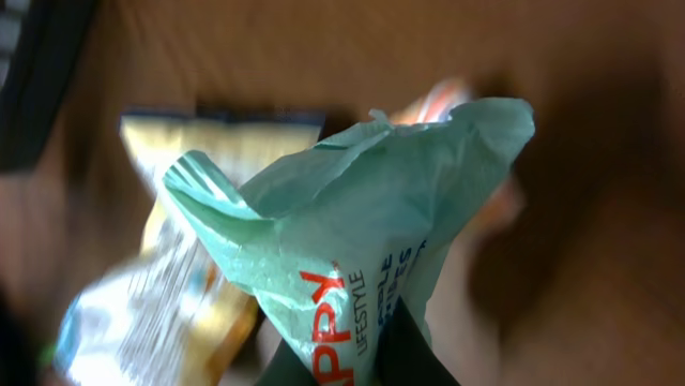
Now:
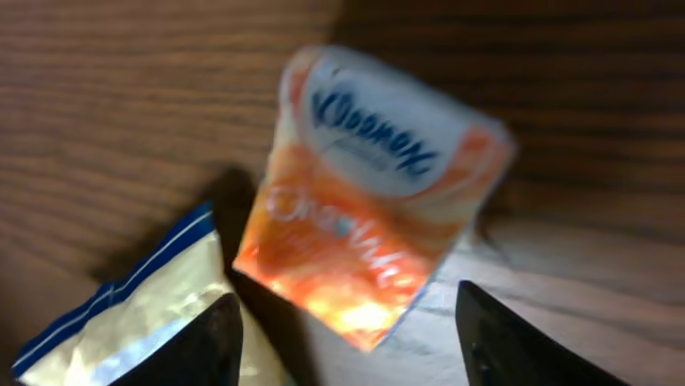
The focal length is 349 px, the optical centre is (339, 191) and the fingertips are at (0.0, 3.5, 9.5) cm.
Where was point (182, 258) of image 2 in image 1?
[291, 130]
